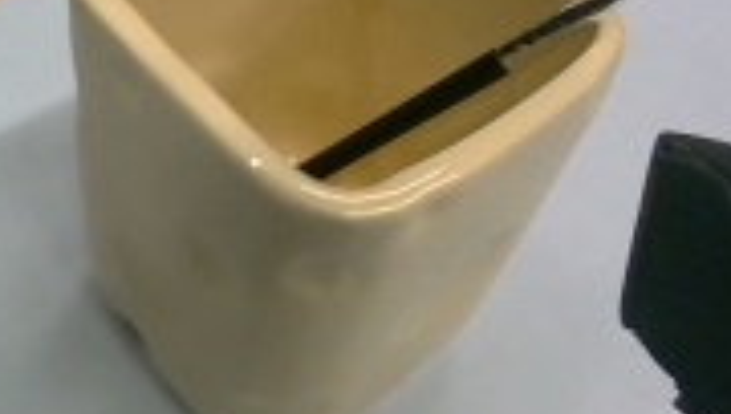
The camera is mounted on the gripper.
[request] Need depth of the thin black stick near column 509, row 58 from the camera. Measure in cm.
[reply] Roughly 17.1cm
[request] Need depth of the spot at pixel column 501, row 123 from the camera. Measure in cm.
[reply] Roughly 14.9cm
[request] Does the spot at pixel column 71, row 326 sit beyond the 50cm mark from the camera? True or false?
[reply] False
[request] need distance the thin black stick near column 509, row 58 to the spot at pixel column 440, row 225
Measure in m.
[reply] Roughly 0.041m
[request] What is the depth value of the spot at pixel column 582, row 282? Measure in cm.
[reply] Roughly 27.5cm
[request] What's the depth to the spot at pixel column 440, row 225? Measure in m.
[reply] Roughly 0.149m
